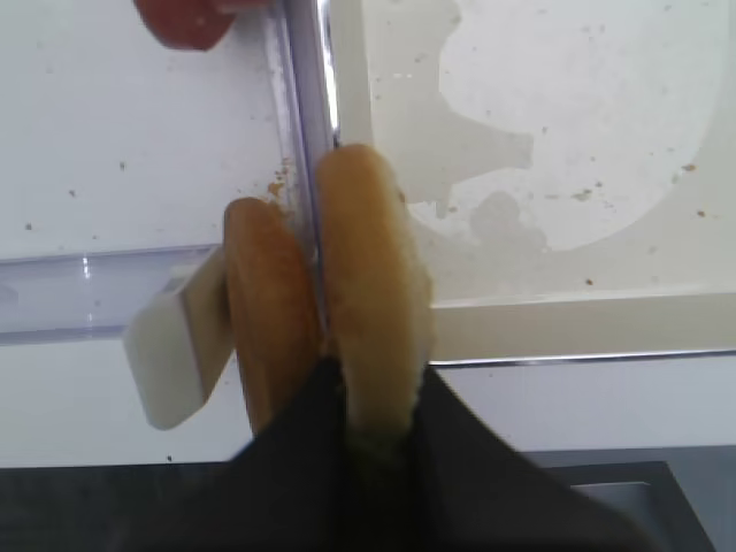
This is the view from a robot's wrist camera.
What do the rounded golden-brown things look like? Pieces of bread or bun
How far is the spot at pixel [708, 38] from where the picture was taken? No need to be exact. Write numbers in words. one hundred seventy-two millimetres
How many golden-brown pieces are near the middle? There are two golden-brown pieces.
What distance is the cream tray seen at [552, 312] from the camera at? No need to be exact. Write numbers in words. two hundred five millimetres
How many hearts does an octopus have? An octopus has three hearts.
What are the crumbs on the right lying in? Tray
